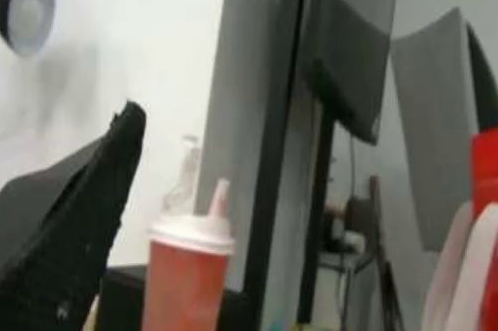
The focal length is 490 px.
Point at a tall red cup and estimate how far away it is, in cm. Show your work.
Location: (190, 247)
Edges: (142, 314), (216, 322)
Size in pixels = √((216 - 142)² + (322 - 314)²) = 74 px
Physical size ≈ 7.0 cm
Distance from the camera = focal length × physical size / size in pixels = 490 × 7.0 / 74 = 46.4 cm
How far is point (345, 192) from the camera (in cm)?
270.1
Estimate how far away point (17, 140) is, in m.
1.006
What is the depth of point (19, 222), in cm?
8.3
